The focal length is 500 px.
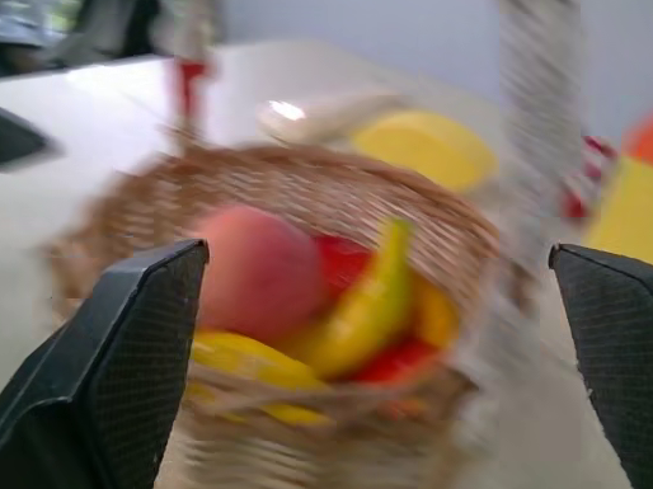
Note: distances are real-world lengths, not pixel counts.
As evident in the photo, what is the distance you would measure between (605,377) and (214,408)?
95 mm

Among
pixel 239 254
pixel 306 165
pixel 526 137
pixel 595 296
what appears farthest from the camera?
pixel 306 165

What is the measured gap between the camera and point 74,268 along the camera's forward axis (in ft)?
0.591

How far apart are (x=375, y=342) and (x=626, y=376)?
15.7 centimetres

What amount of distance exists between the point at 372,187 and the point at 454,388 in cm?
16.9

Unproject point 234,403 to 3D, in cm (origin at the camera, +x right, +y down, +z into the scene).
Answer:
(-2.4, 4.2, 13.4)

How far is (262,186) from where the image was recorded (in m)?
0.292

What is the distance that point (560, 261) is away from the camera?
0.321ft

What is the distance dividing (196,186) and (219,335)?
105mm

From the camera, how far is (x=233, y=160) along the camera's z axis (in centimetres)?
27.5

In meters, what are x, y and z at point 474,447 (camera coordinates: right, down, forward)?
(0.045, 0.062, 0.153)

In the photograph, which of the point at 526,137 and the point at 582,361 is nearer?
the point at 582,361

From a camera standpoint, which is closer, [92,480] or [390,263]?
[92,480]

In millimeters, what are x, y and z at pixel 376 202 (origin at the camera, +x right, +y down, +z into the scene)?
(30, -25, 295)

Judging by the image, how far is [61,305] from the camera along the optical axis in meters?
0.168

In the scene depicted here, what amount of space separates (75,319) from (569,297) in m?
0.084

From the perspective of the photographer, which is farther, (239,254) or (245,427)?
(239,254)

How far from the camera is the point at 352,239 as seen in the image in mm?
306

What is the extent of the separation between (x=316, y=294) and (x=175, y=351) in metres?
0.150

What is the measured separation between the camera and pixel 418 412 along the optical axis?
14.0 cm

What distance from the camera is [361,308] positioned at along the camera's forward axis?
0.235 m

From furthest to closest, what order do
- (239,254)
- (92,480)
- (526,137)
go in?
(239,254) → (526,137) → (92,480)

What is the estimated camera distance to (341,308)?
0.807ft
